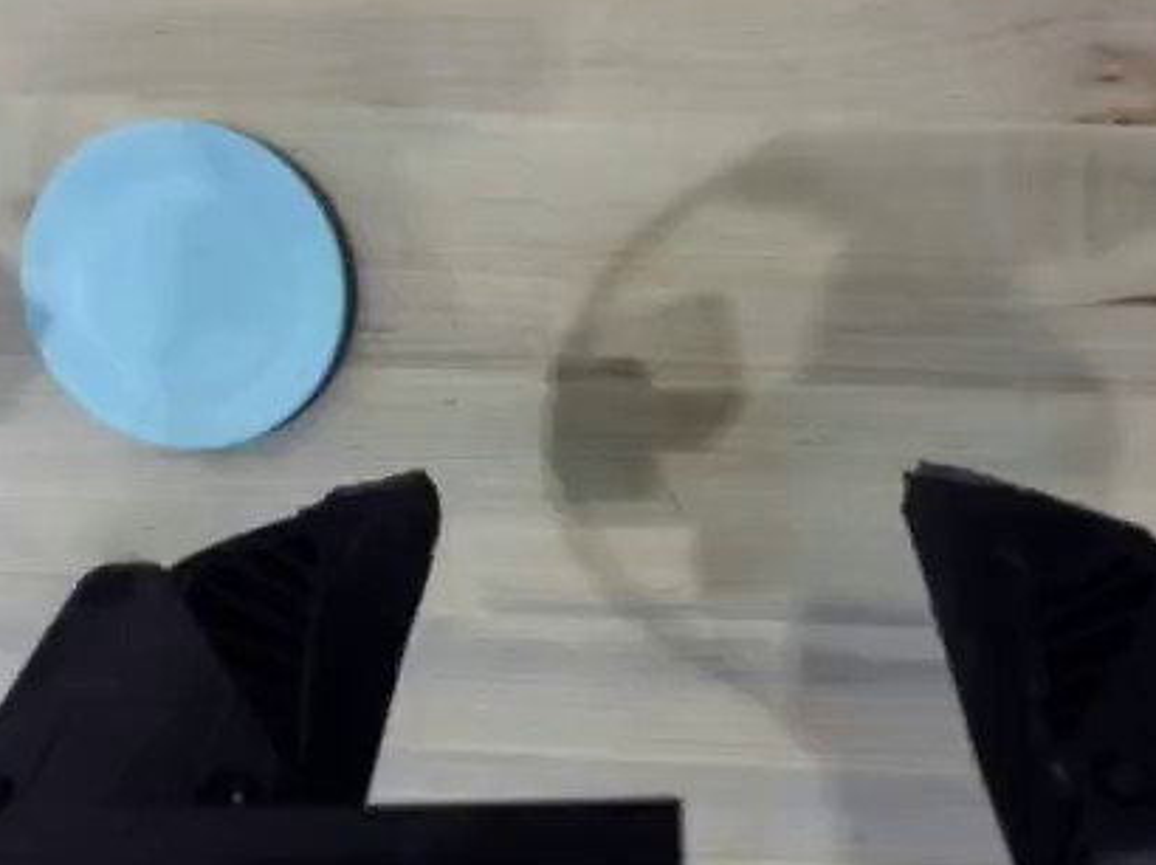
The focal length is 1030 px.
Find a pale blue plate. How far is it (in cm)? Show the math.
Location: (187, 283)
Opposite edges: (21, 285), (353, 285)
Span in the image = 353 − 21 = 332 px
Actual span ≈ 12.0 cm
Depth = focal length × actual span / span in the image = 1030 × 12.0 / 332 = 37.2 cm
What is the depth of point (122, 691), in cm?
12.5
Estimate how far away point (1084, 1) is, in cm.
34.1
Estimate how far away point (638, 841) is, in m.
0.093
